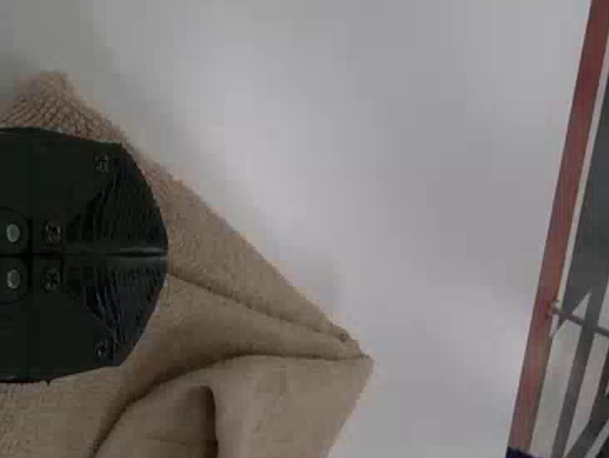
Question: Could you estimate how far the point at (257, 42) is from the camera?
Answer: 251 millimeters.

Question: what depth is the point at (501, 443) at
Answer: 693 millimeters from the camera.

Question: Looking at this photo, what's the depth of the point at (431, 60)?
Answer: Looks like 338 millimeters.

Question: depth from camera for the point at (177, 332)
Answer: Around 254 millimeters.

Question: Which has more distance from the camera: the point at (162, 129) or the point at (446, 224)?
Answer: My answer is the point at (446, 224).

